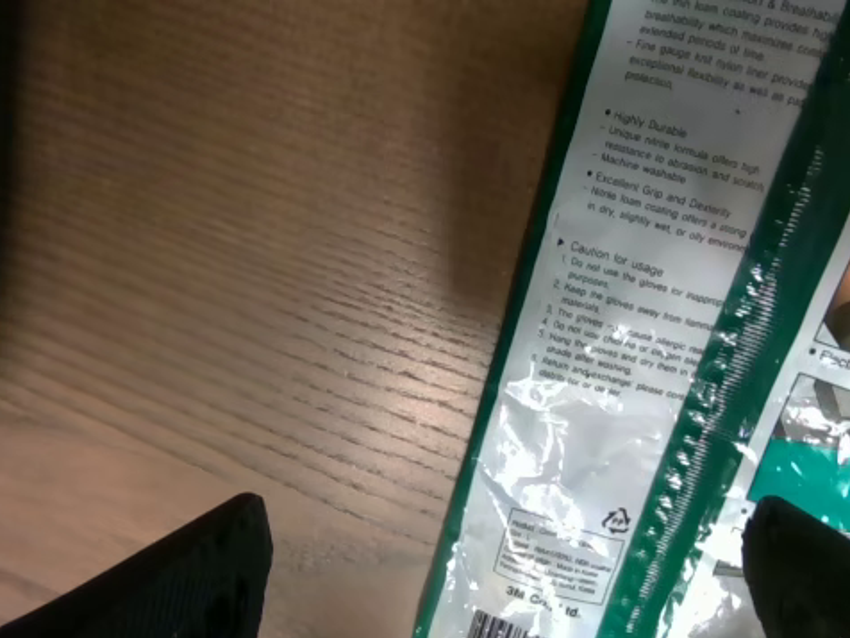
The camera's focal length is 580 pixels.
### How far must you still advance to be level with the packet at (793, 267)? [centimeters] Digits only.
7.1

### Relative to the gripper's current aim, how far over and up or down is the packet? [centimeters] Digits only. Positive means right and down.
(7.6, -1.9)

